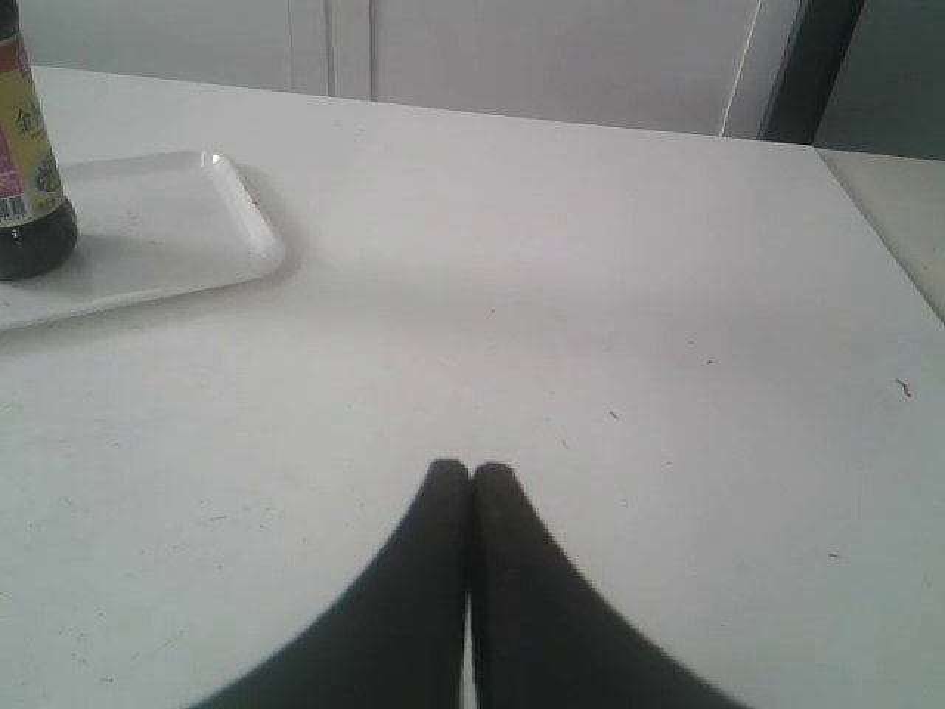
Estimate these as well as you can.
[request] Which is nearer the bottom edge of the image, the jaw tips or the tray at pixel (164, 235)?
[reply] The jaw tips are closer to the bottom edge than the tray at pixel (164, 235).
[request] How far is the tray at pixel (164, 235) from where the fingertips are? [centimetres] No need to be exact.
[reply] Distance is 41cm.
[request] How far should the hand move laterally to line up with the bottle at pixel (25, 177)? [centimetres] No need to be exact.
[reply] Just about 23cm left.
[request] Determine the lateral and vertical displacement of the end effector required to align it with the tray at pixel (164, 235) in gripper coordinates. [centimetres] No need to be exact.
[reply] Go 19cm left and 4cm down.
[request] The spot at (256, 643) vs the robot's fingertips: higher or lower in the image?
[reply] In the image, the spot at (256, 643) appears lower than the robot's fingertips.
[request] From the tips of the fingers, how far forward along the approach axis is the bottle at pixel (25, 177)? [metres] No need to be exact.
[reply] 0.30m forward.
